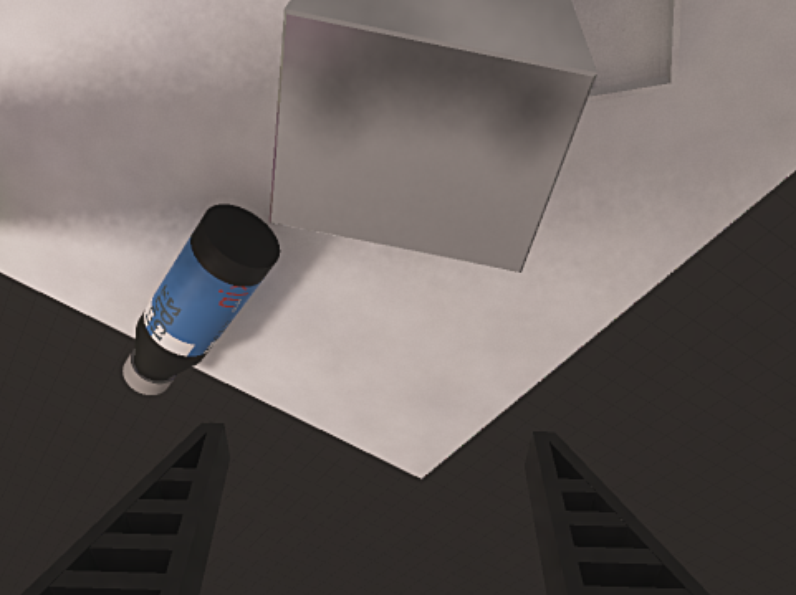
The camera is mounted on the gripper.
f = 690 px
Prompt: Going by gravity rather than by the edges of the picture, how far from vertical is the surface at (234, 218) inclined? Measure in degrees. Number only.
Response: 0

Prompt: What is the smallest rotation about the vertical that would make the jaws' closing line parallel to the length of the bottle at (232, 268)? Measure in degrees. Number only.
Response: 56

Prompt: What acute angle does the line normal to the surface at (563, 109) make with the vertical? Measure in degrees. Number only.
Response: 0

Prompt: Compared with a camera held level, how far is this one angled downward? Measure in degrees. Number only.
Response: 51

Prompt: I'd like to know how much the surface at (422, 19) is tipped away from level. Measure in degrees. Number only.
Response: 90

